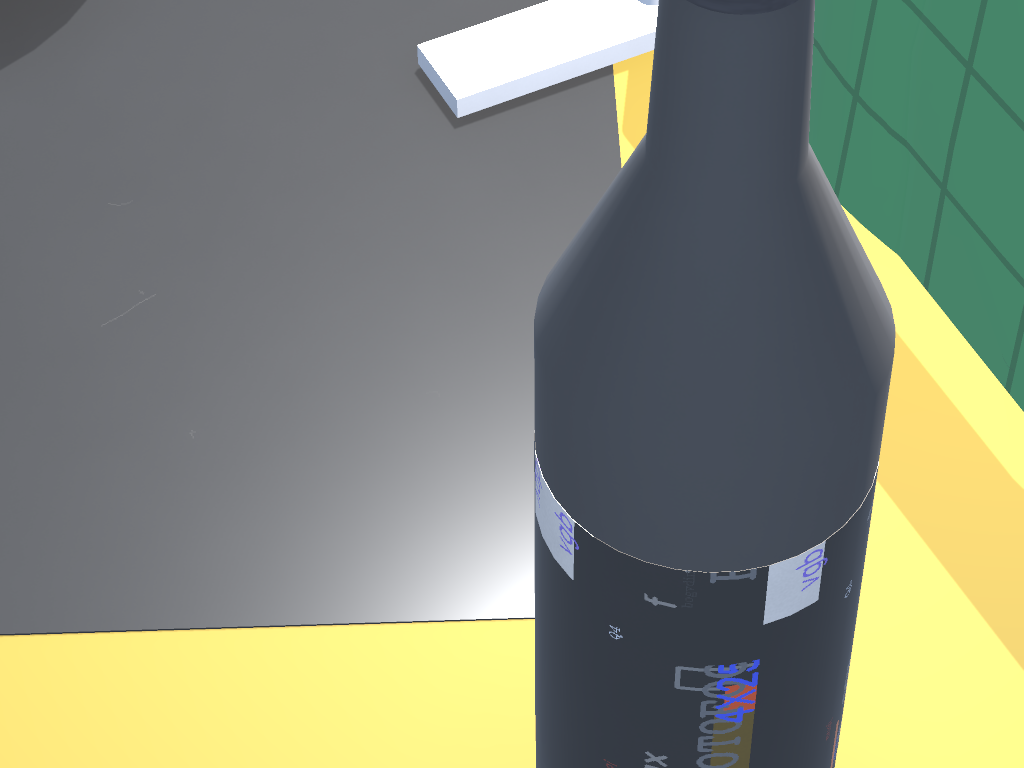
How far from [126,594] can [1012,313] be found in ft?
0.84

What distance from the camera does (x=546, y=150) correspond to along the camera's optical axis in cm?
87.4

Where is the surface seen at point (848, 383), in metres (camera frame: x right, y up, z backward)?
(0.068, 0.000, -0.548)

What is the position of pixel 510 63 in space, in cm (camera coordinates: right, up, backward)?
(0.0, 10.5, -88.4)

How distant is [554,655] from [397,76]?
320 millimetres

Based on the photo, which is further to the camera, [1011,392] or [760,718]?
[1011,392]

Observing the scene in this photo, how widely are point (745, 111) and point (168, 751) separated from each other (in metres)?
0.30

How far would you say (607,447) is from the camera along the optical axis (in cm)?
55.3

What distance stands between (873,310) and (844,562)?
6.6 cm

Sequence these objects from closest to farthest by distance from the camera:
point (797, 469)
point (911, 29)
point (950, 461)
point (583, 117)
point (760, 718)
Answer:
point (797, 469), point (760, 718), point (911, 29), point (950, 461), point (583, 117)

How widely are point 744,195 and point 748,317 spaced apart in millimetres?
26

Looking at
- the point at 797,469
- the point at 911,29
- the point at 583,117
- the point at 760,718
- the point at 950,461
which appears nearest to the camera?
the point at 797,469

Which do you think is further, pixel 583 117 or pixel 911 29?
pixel 583 117

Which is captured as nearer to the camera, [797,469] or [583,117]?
[797,469]

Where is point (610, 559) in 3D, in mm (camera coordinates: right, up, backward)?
(21, -38, -579)

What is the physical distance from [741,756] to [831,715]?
0.03 meters

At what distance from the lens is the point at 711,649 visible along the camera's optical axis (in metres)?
0.59

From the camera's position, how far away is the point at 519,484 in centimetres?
78.1

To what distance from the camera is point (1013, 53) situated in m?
0.68

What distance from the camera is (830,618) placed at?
60.4cm

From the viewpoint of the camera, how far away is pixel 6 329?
823 millimetres

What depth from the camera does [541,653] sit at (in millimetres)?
640

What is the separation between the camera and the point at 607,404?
54.8 centimetres
